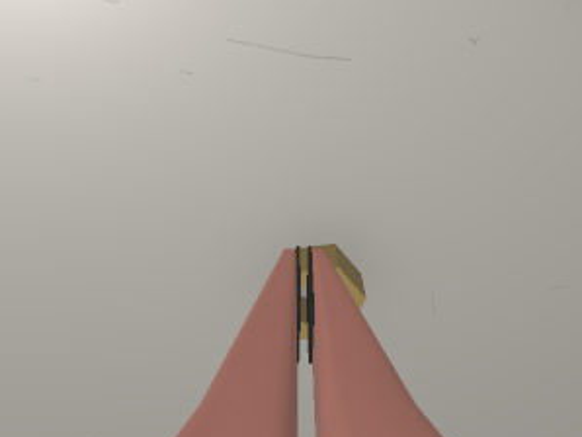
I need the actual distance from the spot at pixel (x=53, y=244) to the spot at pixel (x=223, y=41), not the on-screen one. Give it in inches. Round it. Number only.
3
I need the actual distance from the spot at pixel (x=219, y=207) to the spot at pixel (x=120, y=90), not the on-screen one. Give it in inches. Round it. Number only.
2
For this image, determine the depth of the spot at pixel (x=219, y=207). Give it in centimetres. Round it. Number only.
20
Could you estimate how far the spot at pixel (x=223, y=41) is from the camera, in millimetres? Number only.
172
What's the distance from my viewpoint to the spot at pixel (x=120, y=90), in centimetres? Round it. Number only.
18
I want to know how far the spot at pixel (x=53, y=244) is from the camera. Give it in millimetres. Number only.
204
